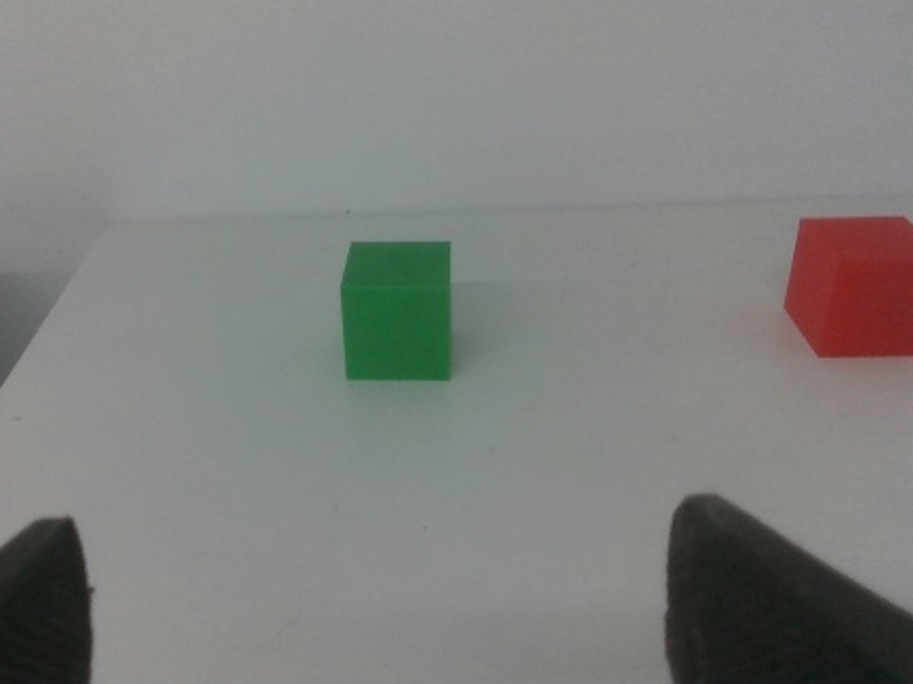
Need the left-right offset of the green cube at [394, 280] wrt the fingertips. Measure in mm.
right by 15 millimetres
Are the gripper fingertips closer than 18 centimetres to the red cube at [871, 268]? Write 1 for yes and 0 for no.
0
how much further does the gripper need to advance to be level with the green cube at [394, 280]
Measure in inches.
13.1 inches
